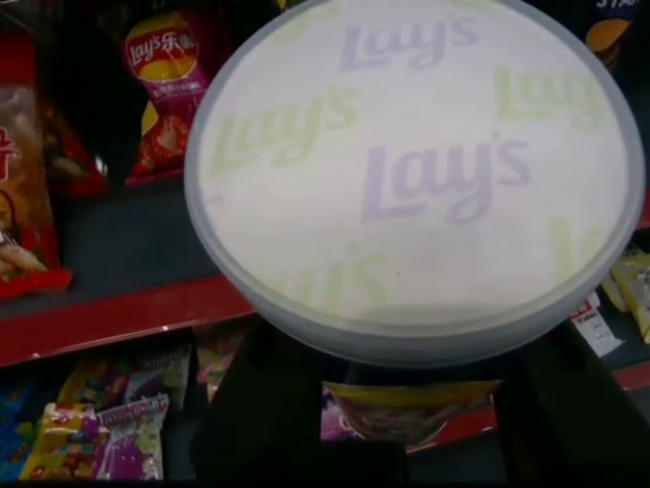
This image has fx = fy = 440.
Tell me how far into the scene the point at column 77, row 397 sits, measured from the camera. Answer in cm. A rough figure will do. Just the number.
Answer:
78
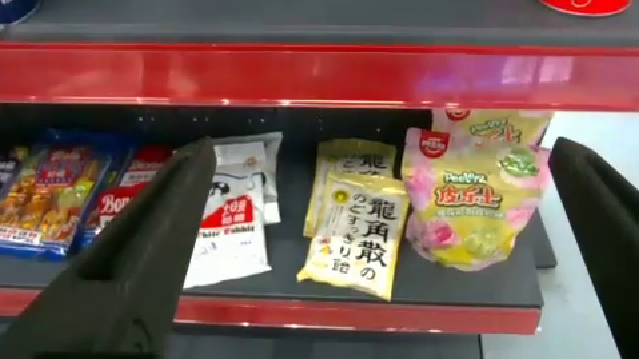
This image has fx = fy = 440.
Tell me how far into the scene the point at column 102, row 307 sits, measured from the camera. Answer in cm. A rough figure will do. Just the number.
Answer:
8
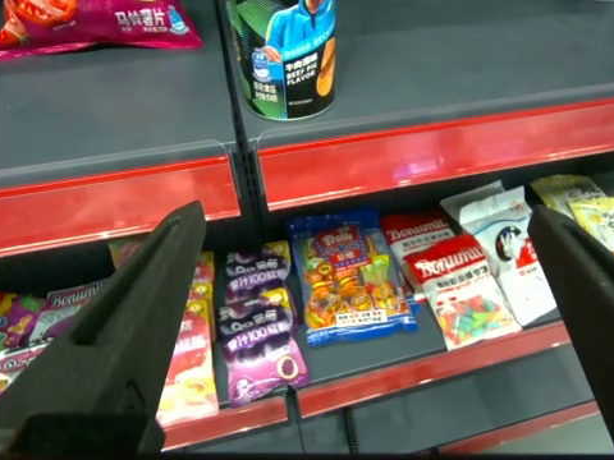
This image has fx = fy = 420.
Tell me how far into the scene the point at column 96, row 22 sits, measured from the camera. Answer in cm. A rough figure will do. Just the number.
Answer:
35
